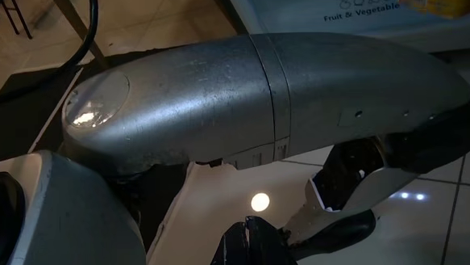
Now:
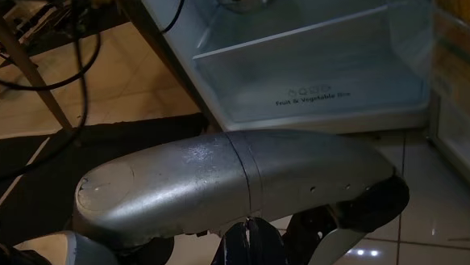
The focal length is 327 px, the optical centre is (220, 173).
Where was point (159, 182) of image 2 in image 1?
[159, 95]
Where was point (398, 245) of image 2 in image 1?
[457, 187]
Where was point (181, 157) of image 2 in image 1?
[189, 65]
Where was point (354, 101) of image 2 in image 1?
[422, 13]
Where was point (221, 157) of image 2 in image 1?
[239, 65]
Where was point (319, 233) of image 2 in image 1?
[361, 172]
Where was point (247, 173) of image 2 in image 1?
[272, 87]
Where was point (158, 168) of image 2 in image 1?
[159, 78]
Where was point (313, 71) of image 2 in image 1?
out of view
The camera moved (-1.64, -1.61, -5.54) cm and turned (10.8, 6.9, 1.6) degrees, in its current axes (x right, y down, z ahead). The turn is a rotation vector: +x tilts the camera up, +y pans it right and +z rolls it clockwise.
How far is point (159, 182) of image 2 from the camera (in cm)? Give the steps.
In image 1: (159, 95)
Lens distortion: small
Without the rotation = (159, 95) rotated by (-10.8, -6.9, -1.6) degrees = (118, 159)
Disparity in x = 118 - 159 = -41 px
Pixels from centre = 118 - 220 = -102 px
Depth = (focal length * move right - pixels from centre * move ahead) / disparity = (327 * (-1.64) - (-102) * (-5.54)) / (-41) = (-536.28 - 565.08) / (-41) = -1101.36 / (-41) = 26.9 cm
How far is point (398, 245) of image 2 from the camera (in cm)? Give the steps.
In image 1: (457, 187)
Lens distortion: small
Without the rotation = (457, 187) rotated by (-10.8, -6.9, -1.6) degrees = (407, 241)
Disparity in x = 407 - 398 = 9 px, too small to triangulate
Depth by eye ~ 64.5 cm
